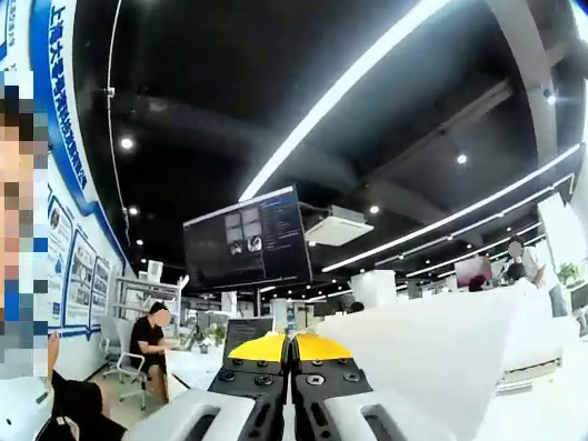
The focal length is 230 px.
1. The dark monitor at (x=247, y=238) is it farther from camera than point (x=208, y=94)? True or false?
false
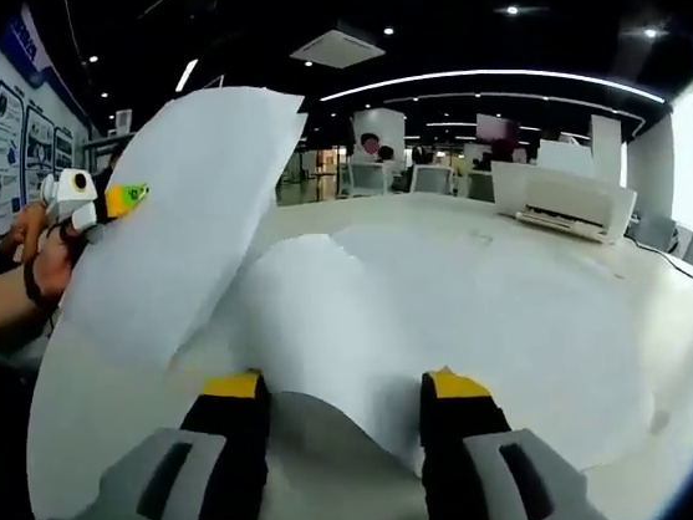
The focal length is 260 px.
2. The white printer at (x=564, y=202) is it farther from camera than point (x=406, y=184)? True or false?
false
